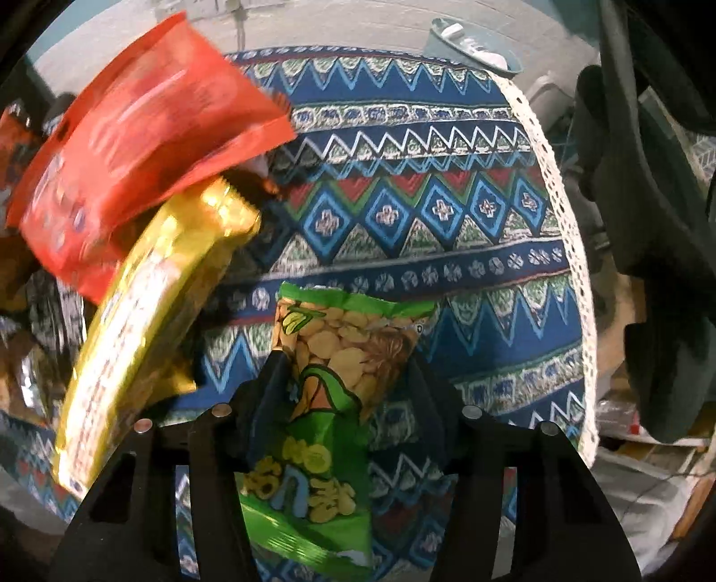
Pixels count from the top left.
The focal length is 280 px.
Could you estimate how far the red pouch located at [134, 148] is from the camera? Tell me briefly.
7.4 cm, roughly.
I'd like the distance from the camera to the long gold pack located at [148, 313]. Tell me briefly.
I'd estimate 8.5 cm.
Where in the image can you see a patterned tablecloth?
[425, 215]
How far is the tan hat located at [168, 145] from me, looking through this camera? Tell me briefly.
I don't see any tan hat in this image.
